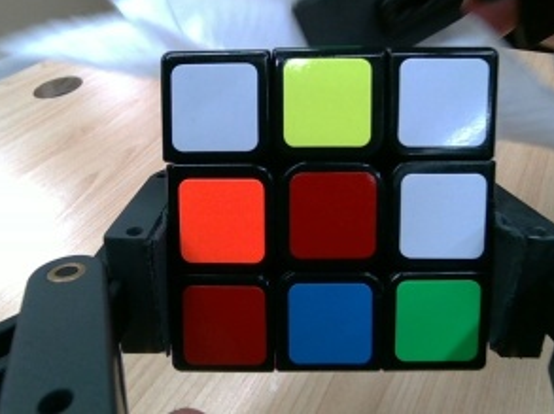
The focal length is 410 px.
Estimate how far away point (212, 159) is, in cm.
7.6
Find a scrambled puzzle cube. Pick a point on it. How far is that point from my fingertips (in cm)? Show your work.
Where the fingertips would meet: at (308, 194), depth: about 11.2 cm
Scrambled puzzle cube: at (329, 144), depth: about 7.5 cm
Forward = object depth - fingertip depth = 7.5 - 11.2 = -3.7 cm
Right of the fingertips: about 0.1 cm
Down from the fingertips: about -1.0 cm
Total distance = sqrt(forward^2 + right^2 + down^2) = sqrt((-3.7)^2 + 0.1^2 + (-1.0)^2) = 3.8 cm
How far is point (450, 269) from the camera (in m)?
0.076
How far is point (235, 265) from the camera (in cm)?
7.8
